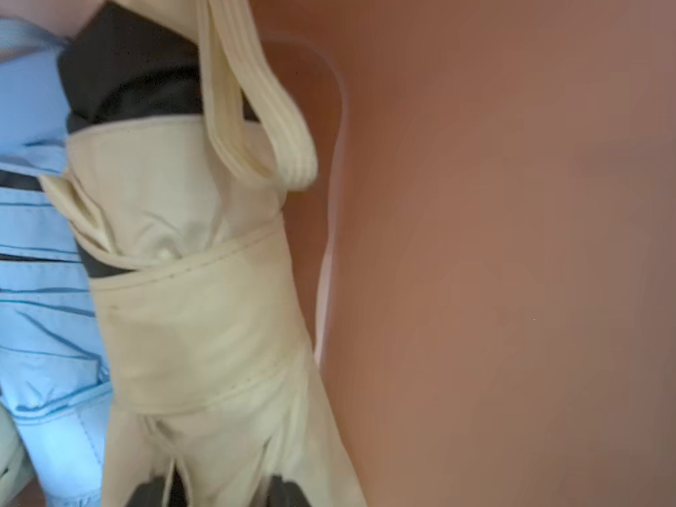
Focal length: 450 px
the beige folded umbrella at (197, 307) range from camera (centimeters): 8
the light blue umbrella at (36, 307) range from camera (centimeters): 11
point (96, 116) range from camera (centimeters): 8
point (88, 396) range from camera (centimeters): 12
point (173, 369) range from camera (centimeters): 8
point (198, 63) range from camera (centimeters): 9
